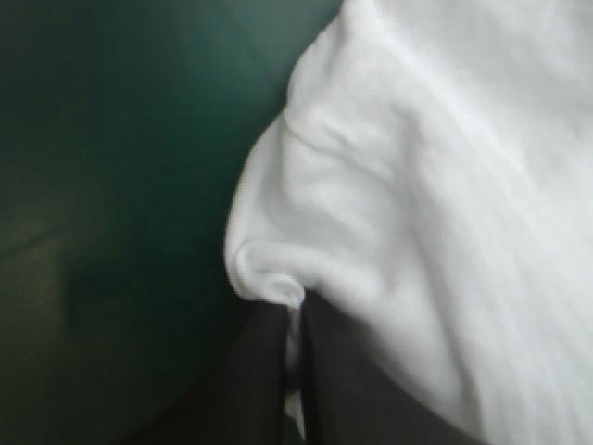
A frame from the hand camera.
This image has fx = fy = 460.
From the lens, the surface at [318, 250] is about 11.4 cm away.
The surface at [210, 130] is at a depth of 11.2 cm.
The camera depth at the surface at [578, 374] is 11.8 cm.
